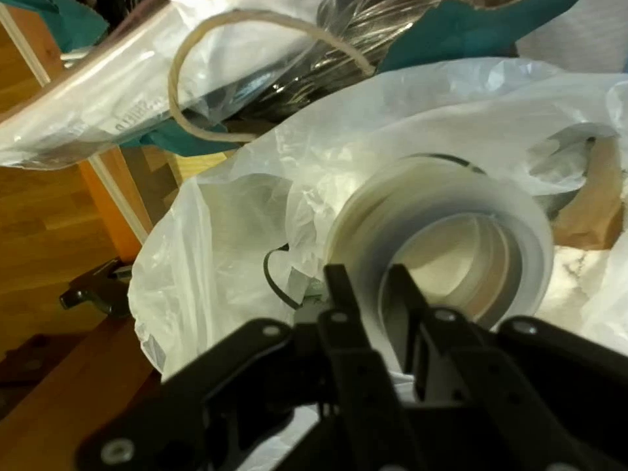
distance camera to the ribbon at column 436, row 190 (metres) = 0.165
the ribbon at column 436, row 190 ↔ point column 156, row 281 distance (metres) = 0.151
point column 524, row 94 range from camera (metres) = 0.259
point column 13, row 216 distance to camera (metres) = 1.754
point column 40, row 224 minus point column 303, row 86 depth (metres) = 1.441
